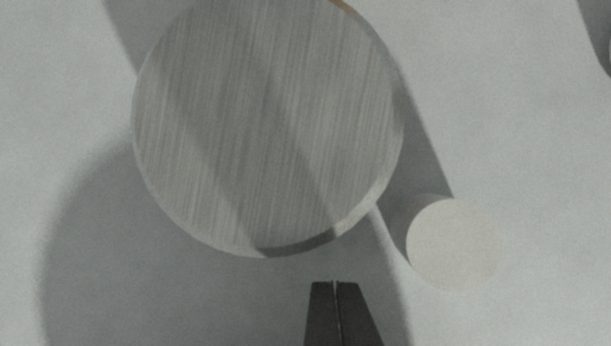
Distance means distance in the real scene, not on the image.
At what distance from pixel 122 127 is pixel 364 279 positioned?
0.387 ft

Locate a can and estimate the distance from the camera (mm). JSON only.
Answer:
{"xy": [267, 122], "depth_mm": 91}

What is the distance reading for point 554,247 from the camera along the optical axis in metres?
0.116

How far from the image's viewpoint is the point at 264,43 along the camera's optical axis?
3.59 inches

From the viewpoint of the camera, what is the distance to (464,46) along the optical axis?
0.393 ft

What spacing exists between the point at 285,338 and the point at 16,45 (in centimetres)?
17.1

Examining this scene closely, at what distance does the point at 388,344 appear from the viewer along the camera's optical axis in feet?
0.400

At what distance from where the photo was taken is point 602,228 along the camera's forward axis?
11.5 centimetres

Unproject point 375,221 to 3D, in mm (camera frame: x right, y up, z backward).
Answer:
(27, -19, -123)

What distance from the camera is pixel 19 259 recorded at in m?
0.137

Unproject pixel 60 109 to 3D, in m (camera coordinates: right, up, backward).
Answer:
(-0.106, 0.027, -0.135)

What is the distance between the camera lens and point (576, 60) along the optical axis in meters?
0.116

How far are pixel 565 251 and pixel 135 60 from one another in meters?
0.185

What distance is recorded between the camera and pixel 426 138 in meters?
0.121

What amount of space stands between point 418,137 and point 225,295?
0.100 metres
